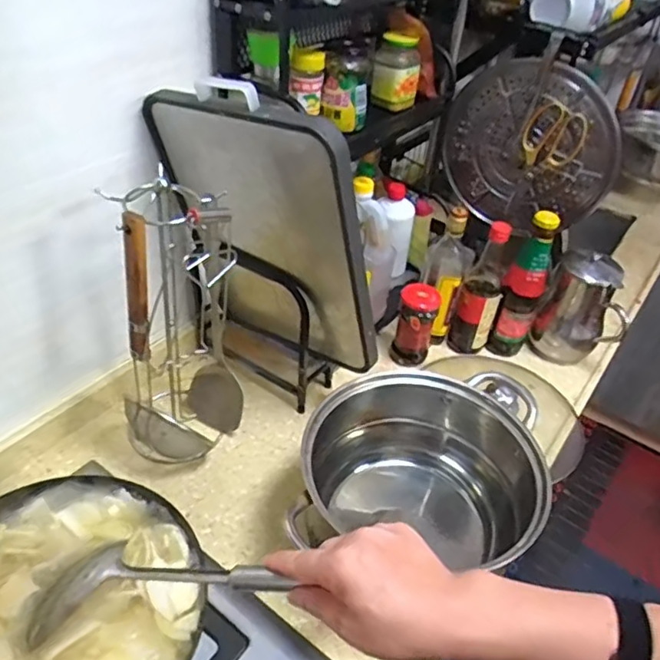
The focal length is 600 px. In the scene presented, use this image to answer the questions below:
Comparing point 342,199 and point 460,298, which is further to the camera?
point 460,298

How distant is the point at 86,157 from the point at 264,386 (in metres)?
0.431

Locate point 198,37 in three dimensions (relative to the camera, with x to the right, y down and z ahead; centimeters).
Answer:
(-16.6, -37.0, 75.4)

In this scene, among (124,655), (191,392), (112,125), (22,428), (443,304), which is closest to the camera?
(124,655)

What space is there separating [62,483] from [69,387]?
23.5cm

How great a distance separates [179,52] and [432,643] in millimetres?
698

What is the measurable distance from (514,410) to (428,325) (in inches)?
7.81

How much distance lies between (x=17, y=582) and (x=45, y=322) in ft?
1.065

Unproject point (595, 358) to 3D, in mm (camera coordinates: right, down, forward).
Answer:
(492, 53, 1108)

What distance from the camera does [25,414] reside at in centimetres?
79.4

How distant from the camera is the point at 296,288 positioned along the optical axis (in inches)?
31.87

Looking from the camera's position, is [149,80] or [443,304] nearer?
[149,80]

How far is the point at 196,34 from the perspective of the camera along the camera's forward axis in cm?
75.1

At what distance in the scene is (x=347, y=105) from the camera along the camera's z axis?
85.4 centimetres

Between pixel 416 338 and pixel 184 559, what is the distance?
21.83 inches

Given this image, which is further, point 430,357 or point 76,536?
point 430,357

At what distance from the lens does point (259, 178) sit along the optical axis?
69.3 cm

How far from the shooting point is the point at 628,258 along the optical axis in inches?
60.78

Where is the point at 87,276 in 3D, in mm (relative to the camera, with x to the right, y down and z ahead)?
(-321, -71, 789)

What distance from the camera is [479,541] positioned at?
0.760 metres

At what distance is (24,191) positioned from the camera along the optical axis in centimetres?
68.4

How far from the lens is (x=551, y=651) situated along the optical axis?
37.7 centimetres

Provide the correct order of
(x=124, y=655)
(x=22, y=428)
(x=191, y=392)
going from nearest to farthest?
(x=124, y=655) < (x=22, y=428) < (x=191, y=392)
